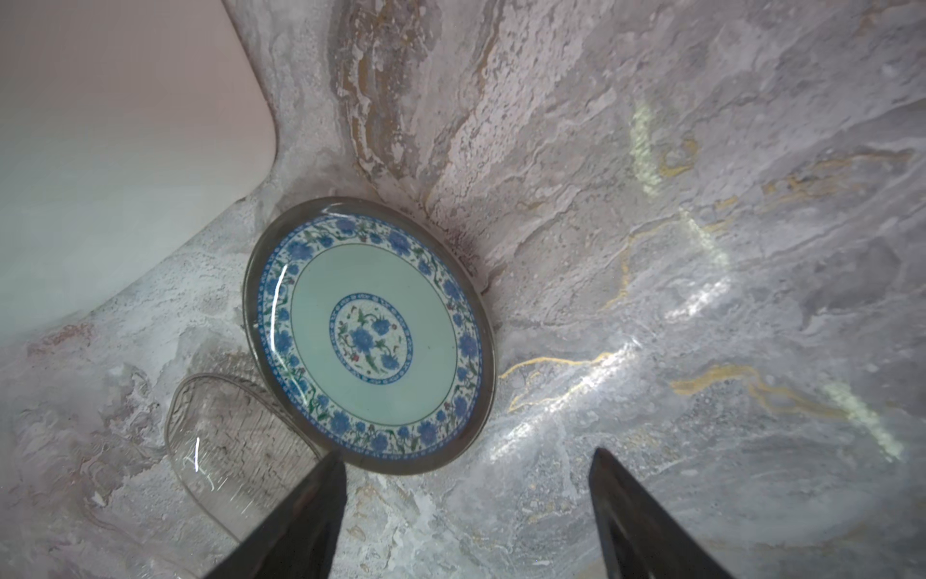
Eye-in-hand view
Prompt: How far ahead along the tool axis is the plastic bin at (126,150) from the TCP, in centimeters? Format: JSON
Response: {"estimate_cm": 15.1}

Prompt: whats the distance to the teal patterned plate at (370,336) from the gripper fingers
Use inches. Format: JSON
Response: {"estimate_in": 4.4}

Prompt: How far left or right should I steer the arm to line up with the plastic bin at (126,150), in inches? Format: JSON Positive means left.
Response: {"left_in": 8.3}

